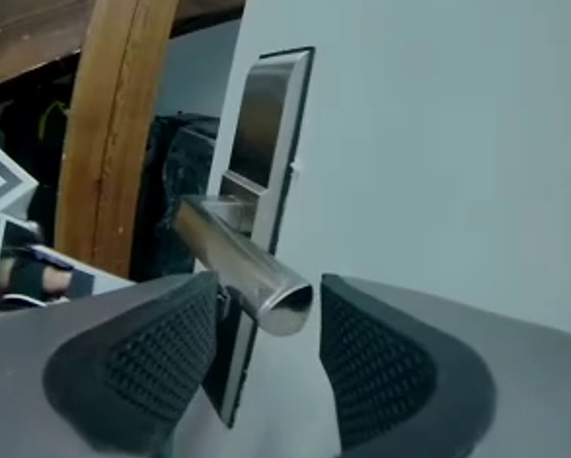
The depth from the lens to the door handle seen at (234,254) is 5.5 in.
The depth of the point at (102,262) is 22.6 in.
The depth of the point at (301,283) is 5.0 in.
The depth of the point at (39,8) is 15.4 in.
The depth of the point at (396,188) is 5.6 in.
